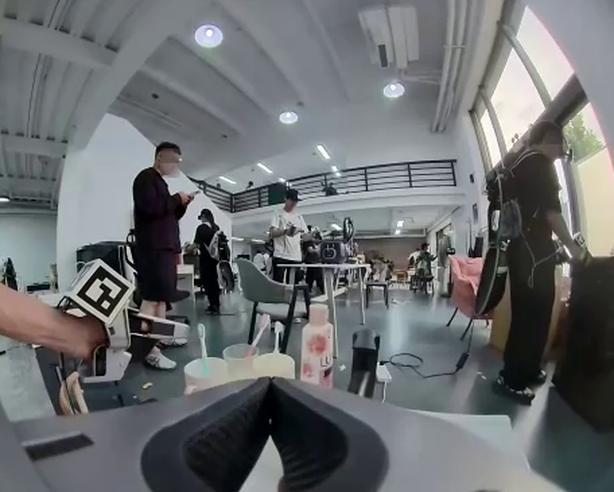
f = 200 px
camera proximity pixel (399,379) vs pixel (388,104) = pixel (399,379)
pixel (163,374) z-depth (meters) = 1.04
lens-to-pixel (443,325) distance (meters) = 2.33
pixel (230,317) camera depth (meters) = 2.66
pixel (380,188) depth value (meters) = 6.11
